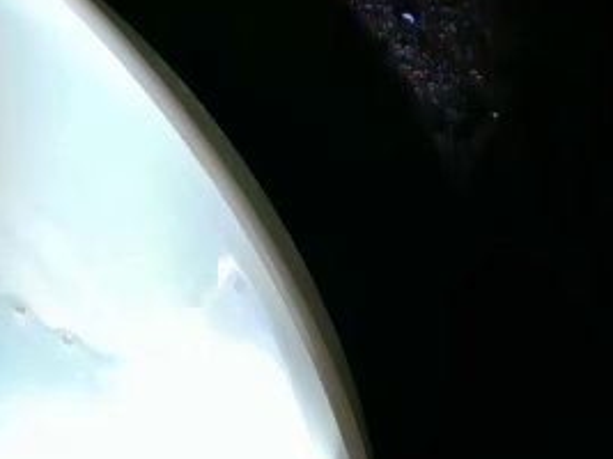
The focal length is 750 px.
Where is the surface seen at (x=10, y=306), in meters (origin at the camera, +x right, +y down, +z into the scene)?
(-0.044, 0.012, 0.114)

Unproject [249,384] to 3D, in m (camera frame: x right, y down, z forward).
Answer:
(-0.008, 0.022, 0.103)

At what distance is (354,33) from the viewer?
0.281 feet

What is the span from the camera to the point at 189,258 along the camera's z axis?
101 millimetres

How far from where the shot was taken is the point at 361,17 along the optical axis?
85 mm

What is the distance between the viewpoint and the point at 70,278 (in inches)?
4.27

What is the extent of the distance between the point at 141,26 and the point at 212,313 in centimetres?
3.8

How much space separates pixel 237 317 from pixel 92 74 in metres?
0.037

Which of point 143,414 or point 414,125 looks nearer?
point 414,125

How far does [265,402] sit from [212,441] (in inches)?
0.46

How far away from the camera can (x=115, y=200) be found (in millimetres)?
103

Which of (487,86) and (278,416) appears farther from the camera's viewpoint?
(278,416)

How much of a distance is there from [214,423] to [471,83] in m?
0.059

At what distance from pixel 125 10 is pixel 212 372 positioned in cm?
4.9

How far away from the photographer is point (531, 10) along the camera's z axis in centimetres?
7.8

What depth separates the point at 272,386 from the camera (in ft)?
0.333

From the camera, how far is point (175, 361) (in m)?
0.106

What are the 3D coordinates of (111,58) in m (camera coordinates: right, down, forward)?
(-0.025, -0.022, 0.098)

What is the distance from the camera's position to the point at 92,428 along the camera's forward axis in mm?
115
